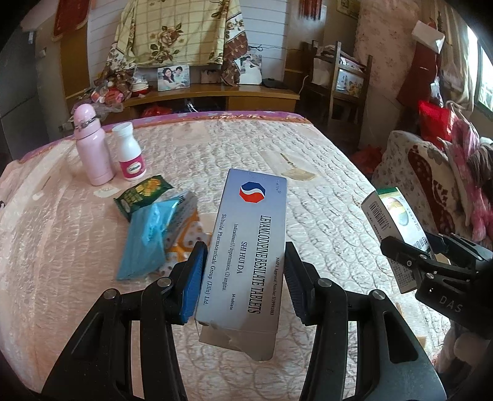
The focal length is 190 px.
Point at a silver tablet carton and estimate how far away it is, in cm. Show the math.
Position in the image: (249, 247)
Edge pixels: (207, 258), (283, 271)
Span in pixels = √((283 - 207)² + (271 - 258)²) = 77 px
Real span ≈ 4.2 cm
Depth = focal length · real span / span in pixels = 190 · 4.2 / 77 = 10.4 cm
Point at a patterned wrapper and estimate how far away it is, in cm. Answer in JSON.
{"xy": [185, 235], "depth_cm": 19.1}
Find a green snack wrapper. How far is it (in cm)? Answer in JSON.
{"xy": [144, 195], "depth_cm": 25.2}
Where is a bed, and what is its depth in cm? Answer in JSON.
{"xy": [323, 198], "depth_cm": 31.9}
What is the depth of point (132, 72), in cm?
98.2
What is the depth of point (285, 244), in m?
0.108
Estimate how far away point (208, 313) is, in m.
0.082
